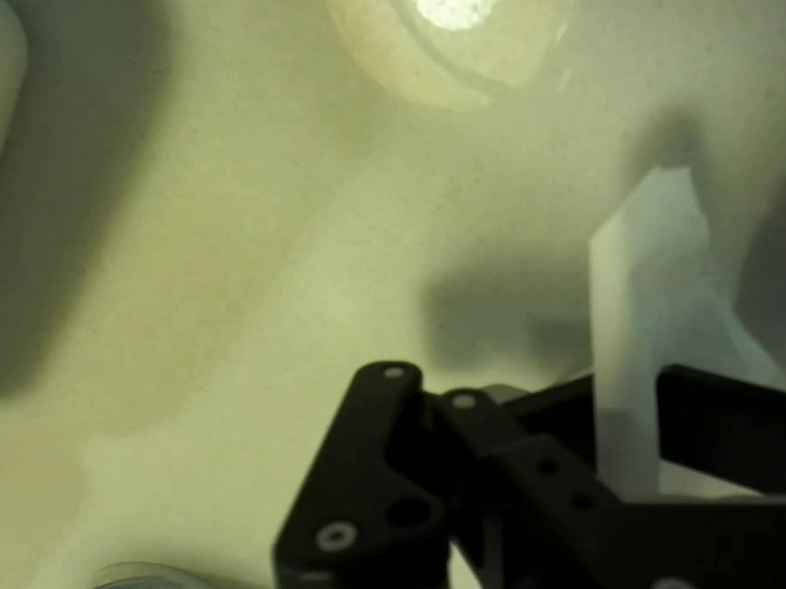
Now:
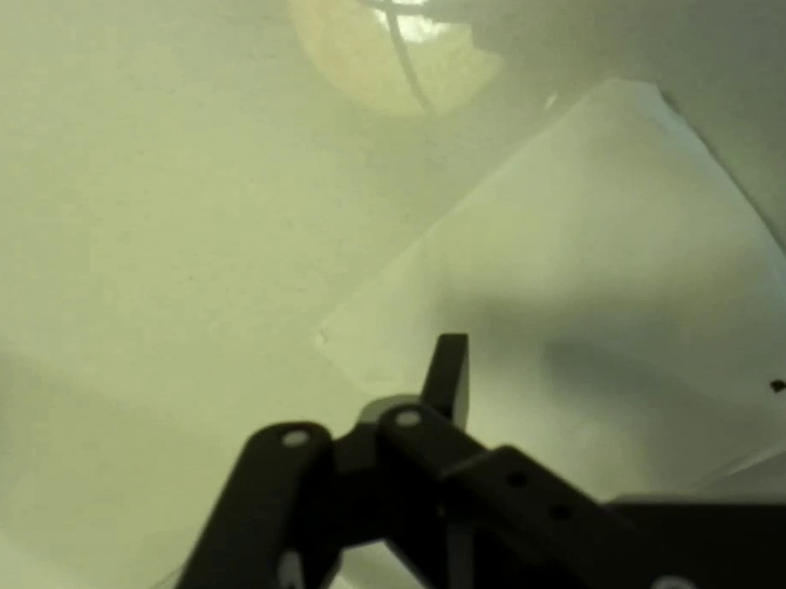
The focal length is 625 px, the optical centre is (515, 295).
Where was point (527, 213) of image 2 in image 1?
out of view
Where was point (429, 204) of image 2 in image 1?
hidden
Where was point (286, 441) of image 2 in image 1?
on the gripper
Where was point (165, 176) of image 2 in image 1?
hidden
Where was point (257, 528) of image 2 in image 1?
on the gripper
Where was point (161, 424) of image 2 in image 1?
out of view
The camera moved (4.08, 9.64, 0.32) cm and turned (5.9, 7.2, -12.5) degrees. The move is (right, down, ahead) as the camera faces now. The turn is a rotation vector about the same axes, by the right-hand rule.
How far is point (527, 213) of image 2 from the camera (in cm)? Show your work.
In image 1: out of view, so can't triangulate
Depth by eye ≈ 17.3 cm
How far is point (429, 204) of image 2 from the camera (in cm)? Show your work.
In image 1: hidden, so can't triangulate
Depth by eye ≈ 17.4 cm
